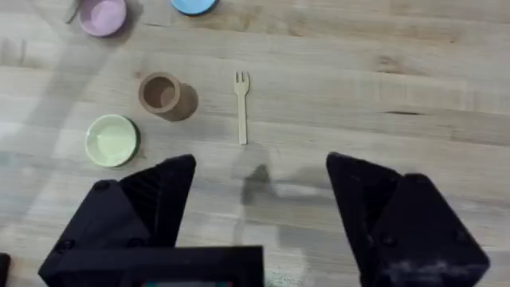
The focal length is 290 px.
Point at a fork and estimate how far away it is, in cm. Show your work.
Position in the image: (241, 80)
Edge pixels: (241, 72), (241, 143)
Apparent size = 143 − 72 = 71 px
Physical size ≈ 11.0 cm
Depth = focal length × physical size ÷ apparent size = 290 × 11.0 ÷ 71 = 44.9 cm
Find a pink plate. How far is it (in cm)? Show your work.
Position in the image: (103, 13)
Edge pixels: (80, 18), (125, 18)
Apparent size = 125 − 80 = 45 px
Physical size ≈ 7.5 cm
Depth = focal length × physical size ÷ apparent size = 290 × 7.5 ÷ 45 = 48.3 cm
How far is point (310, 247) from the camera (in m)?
0.409
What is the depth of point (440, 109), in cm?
42.0
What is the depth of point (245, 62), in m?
0.446
